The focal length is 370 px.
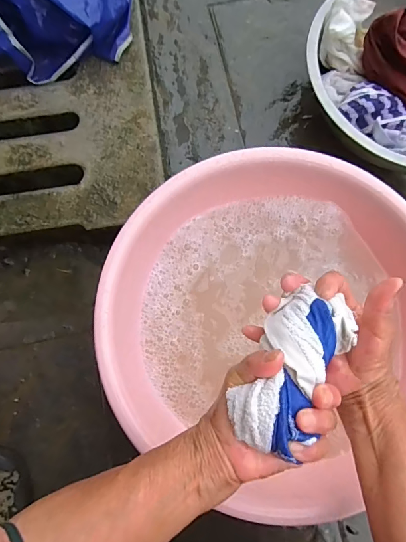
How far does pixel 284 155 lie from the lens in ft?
1.626

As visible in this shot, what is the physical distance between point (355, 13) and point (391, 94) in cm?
15.7

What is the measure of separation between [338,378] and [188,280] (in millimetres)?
262

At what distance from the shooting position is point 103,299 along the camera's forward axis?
1.479ft

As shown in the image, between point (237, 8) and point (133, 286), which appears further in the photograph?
point (237, 8)

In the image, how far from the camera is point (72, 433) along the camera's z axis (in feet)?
1.842

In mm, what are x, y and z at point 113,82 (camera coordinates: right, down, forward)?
(-153, -324, 648)

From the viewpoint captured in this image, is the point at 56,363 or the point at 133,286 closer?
the point at 133,286

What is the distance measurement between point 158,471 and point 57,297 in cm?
40.4

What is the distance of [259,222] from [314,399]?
0.324 metres

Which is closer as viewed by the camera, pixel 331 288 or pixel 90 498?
pixel 90 498

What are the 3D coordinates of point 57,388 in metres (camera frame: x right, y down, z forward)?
(-0.223, 0.181, 0.581)

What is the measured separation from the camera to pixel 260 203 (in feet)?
1.862

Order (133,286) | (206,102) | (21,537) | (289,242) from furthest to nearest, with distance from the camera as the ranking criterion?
(206,102) > (289,242) > (133,286) > (21,537)

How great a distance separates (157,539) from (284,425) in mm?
130

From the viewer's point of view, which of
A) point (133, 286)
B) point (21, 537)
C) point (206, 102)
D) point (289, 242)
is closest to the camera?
point (21, 537)

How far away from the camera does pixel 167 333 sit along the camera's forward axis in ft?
1.742

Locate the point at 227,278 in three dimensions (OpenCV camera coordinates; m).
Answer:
(0.036, 0.011, 0.549)

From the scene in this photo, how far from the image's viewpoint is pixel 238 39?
739mm

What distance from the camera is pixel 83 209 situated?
586 millimetres

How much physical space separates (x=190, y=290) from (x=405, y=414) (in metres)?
0.311

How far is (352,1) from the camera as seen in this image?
0.586 metres

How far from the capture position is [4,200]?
59.5cm
